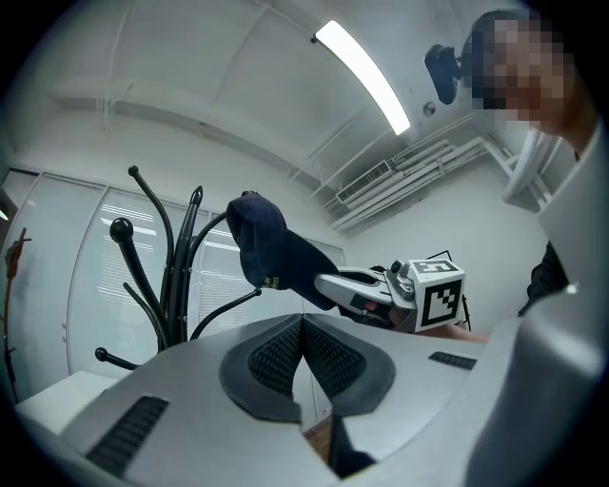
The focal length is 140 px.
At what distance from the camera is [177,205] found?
103.3cm

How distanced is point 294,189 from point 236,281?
159.2 centimetres

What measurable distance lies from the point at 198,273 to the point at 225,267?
0.239 meters

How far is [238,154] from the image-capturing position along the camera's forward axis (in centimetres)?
164.4

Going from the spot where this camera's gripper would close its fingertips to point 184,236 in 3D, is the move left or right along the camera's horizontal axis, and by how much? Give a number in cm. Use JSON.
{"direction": "left", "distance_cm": 23.1}

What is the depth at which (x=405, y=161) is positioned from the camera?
156.8 cm

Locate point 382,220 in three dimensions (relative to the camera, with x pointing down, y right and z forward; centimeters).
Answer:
(-41.3, 139.3, 230.9)

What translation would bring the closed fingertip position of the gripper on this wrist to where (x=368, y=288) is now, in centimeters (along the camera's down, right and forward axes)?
(0.2, 7.3, 5.3)

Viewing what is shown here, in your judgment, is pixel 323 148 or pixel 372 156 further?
pixel 372 156

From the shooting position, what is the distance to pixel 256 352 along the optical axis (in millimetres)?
58

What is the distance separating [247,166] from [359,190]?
1.570 m

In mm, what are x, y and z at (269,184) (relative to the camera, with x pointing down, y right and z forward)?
(-816, -445, 1850)

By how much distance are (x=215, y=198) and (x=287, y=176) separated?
123.8 centimetres

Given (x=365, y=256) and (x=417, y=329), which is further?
(x=365, y=256)

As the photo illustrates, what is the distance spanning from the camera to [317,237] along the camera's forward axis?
2.139 m

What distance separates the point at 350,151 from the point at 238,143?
5.066 ft

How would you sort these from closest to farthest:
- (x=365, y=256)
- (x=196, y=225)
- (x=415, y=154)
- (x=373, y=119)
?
(x=196, y=225) < (x=373, y=119) < (x=415, y=154) < (x=365, y=256)

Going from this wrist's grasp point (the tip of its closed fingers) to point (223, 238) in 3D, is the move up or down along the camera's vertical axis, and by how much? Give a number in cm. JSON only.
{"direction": "up", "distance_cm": 10.5}

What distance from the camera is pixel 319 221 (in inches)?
90.96

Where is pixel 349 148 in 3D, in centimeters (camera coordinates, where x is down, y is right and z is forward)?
(-134.1, 66.6, 175.5)

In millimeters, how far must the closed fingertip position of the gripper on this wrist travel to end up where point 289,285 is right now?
92

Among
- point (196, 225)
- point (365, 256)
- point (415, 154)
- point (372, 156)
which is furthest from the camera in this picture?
point (365, 256)

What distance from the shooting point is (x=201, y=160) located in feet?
4.191

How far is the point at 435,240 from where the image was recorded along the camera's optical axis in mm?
1547

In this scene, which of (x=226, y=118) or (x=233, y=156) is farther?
(x=233, y=156)

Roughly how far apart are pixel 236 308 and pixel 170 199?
1143mm

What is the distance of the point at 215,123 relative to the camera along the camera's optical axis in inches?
45.89
